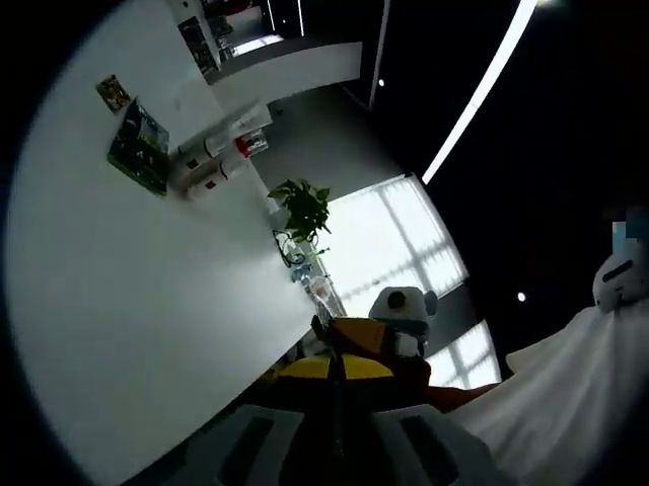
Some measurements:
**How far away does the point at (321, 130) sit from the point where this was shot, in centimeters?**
281.1 centimeters.

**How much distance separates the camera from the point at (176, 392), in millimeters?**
Somewhere near 122 millimeters.

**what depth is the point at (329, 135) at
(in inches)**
It's 110.4 inches away.

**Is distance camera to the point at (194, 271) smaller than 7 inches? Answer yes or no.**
no

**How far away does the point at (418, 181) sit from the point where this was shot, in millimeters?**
2812 millimeters or so.

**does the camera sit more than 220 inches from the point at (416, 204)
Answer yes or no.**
no

